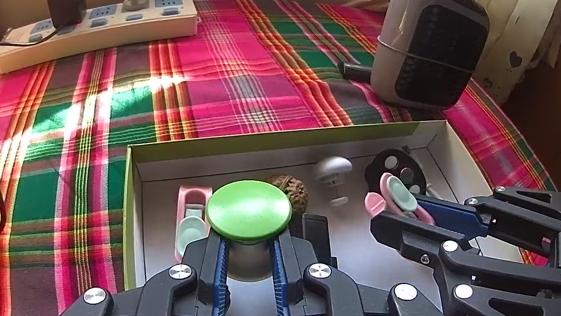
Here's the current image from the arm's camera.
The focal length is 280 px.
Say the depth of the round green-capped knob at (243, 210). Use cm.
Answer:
10.6
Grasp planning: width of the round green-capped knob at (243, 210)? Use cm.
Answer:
3.3
